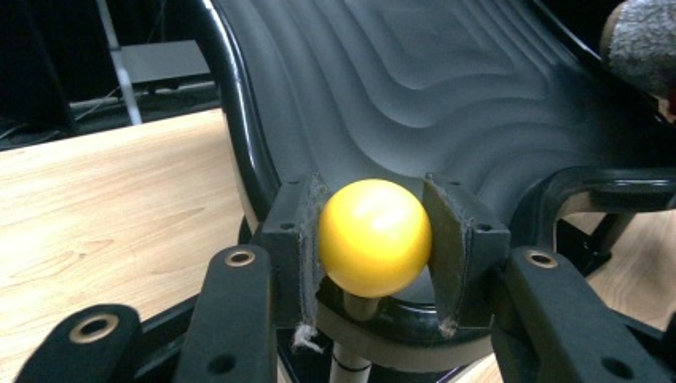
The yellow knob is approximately 1.2 inches in width.
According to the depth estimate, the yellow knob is 3.5 inches from the camera.
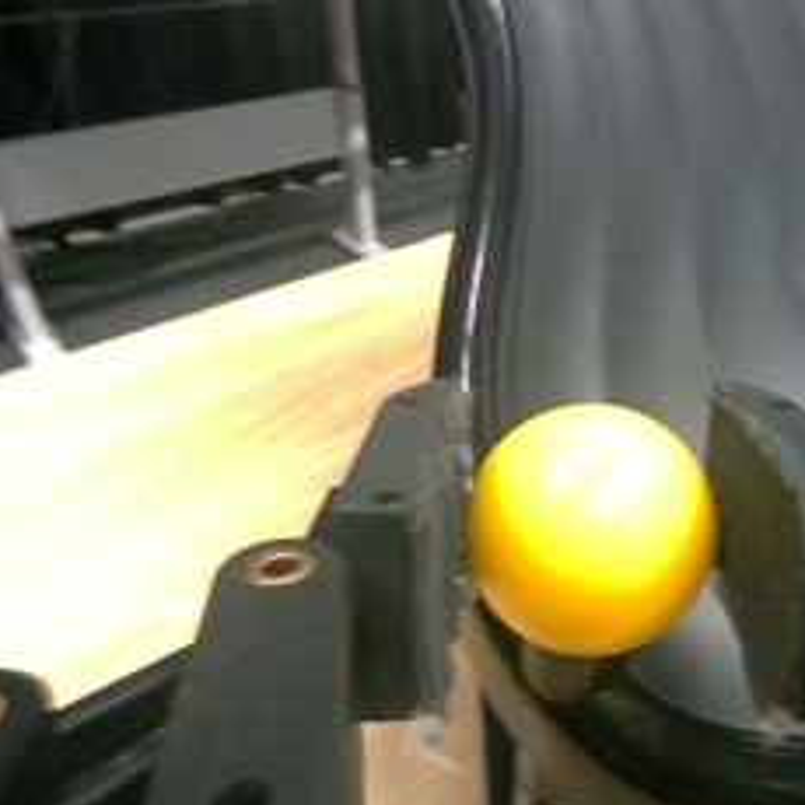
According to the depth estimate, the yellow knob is 3.4 inches from the camera.
